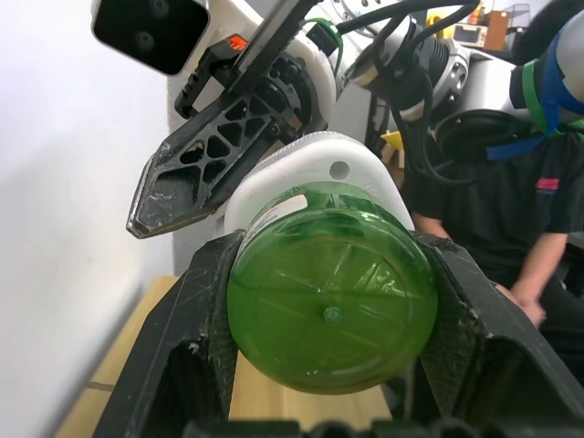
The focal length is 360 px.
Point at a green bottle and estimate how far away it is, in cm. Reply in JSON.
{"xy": [333, 300], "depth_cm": 6.8}
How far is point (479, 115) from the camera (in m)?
0.257
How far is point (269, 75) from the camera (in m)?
0.143
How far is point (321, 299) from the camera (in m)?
0.068
